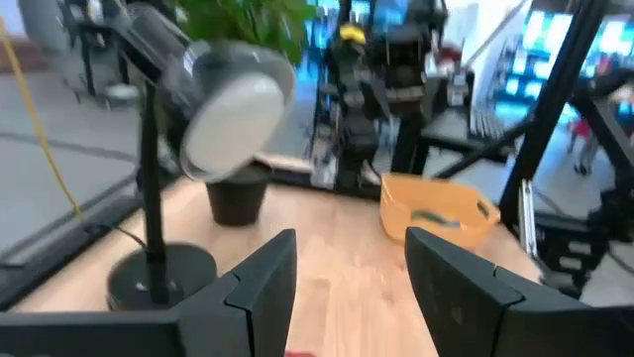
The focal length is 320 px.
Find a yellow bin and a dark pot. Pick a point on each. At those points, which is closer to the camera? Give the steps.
Yellow bin: pixel (441, 206), depth ≈ 68.5 cm
Dark pot: pixel (236, 193), depth ≈ 51.4 cm
Comparison: 51.4 < 68.5
Closer to the camera: dark pot
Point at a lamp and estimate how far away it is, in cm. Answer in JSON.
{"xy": [219, 83], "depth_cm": 23.3}
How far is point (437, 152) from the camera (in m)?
1.165
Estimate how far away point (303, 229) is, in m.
0.585
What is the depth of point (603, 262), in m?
0.715
